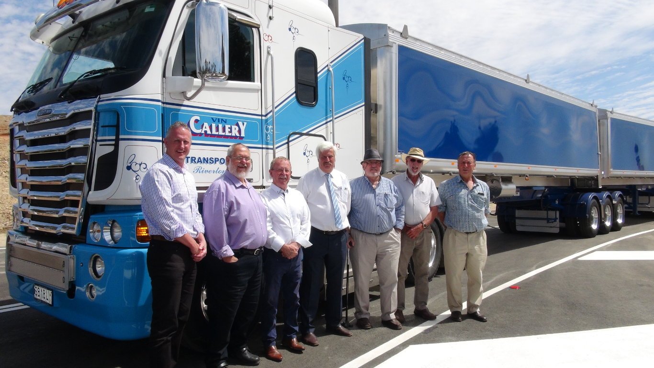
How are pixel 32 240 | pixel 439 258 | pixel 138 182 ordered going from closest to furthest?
pixel 138 182 → pixel 32 240 → pixel 439 258

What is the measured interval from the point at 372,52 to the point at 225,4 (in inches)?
98.0

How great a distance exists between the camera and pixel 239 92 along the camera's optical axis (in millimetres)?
4344

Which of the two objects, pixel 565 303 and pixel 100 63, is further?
pixel 565 303

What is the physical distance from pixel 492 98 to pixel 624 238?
21.1 ft

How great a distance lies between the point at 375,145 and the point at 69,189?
358 cm

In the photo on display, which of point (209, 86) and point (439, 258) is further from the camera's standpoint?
point (439, 258)

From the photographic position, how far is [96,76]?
4051 mm

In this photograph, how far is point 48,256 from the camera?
4137 millimetres

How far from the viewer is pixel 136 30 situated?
4.08 metres

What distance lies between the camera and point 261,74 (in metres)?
4.53

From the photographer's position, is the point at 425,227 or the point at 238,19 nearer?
the point at 238,19

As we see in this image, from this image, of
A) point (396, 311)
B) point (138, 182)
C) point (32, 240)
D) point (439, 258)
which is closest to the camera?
point (138, 182)

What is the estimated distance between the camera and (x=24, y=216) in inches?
185

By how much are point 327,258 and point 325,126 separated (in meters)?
1.46

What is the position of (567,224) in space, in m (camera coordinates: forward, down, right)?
(12.32, 1.03, 6.16)

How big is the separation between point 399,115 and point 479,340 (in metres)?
2.95

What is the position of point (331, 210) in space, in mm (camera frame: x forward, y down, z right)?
(4613, 255, 44)

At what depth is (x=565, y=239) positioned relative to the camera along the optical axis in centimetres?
1216

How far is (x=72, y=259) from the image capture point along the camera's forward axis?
12.8ft

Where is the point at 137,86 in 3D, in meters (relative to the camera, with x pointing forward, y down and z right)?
(3.75, -0.76, -1.48)

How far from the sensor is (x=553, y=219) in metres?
12.2

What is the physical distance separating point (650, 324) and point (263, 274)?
4.20 metres
